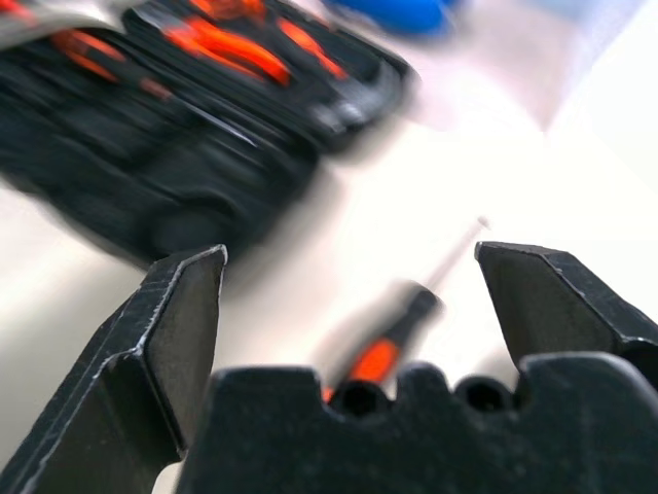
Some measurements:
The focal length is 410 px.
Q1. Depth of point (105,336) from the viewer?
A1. approx. 60 millimeters

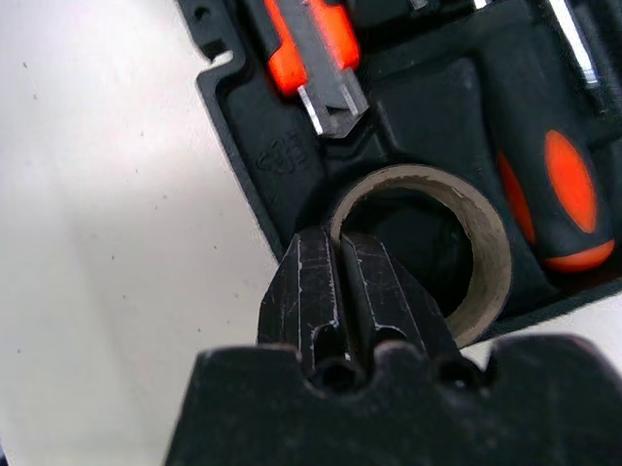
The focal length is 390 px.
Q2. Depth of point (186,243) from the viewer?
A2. approx. 133 millimeters

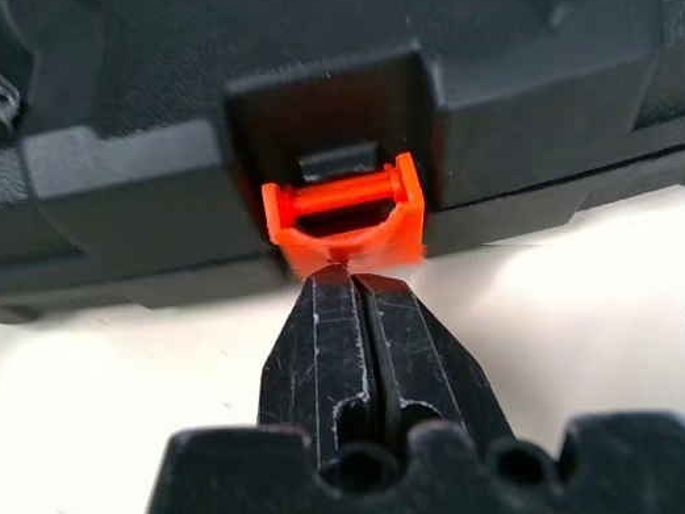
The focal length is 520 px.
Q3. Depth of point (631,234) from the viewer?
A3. approx. 132 millimeters

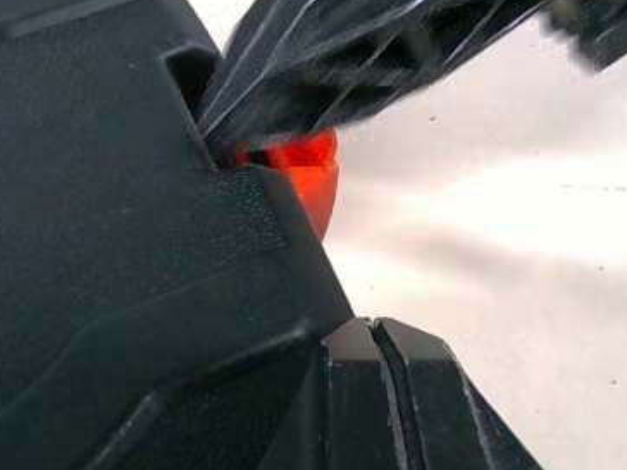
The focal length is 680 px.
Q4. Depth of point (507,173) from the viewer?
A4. approx. 189 millimeters

